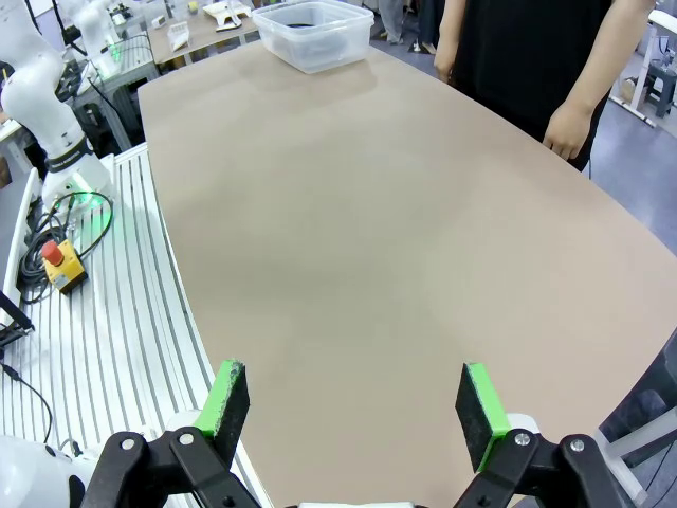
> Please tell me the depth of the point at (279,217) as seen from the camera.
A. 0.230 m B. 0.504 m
B
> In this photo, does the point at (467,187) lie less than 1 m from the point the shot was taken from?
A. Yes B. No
A
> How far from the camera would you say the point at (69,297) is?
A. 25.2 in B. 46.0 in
A
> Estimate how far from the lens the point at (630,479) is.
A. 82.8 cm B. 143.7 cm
A
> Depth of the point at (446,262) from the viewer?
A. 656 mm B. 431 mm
B
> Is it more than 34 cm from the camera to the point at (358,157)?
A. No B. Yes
B
